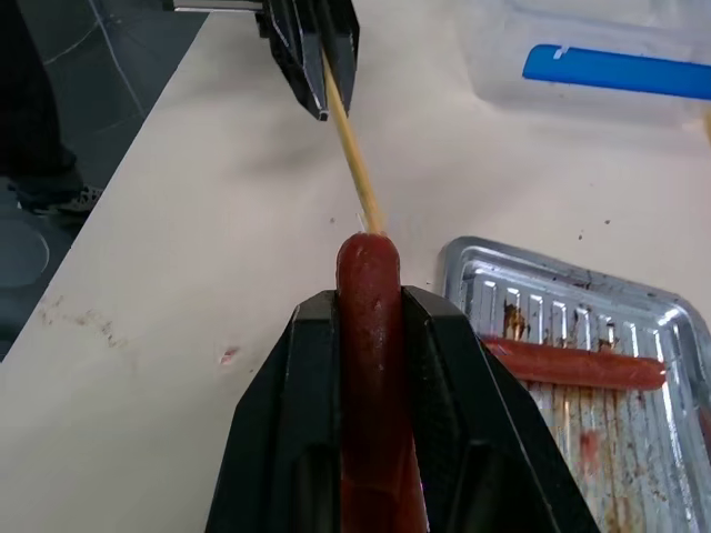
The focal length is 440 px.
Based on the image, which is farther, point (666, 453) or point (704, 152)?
point (704, 152)

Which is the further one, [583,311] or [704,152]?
[704,152]

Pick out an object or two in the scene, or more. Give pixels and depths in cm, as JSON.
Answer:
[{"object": "sausage", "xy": [369, 322], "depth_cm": 8.6}]

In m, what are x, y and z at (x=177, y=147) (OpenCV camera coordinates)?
(-0.096, -0.067, 0.245)

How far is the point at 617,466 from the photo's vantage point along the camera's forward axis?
7.19 inches

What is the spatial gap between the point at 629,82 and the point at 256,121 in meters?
0.243

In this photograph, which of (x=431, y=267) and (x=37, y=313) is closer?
(x=37, y=313)

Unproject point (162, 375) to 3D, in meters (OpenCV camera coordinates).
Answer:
(-0.077, 0.046, 0.182)

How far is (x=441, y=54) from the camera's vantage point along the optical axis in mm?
330

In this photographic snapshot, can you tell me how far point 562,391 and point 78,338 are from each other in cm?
21.4

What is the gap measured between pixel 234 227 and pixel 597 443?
0.640ft

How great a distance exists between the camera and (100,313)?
0.191 m

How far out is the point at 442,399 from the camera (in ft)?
0.211

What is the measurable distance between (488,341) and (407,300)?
0.118 m

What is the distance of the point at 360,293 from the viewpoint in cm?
8.8

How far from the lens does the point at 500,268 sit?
226 mm

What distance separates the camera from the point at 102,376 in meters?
0.178

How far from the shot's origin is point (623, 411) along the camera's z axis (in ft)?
0.645
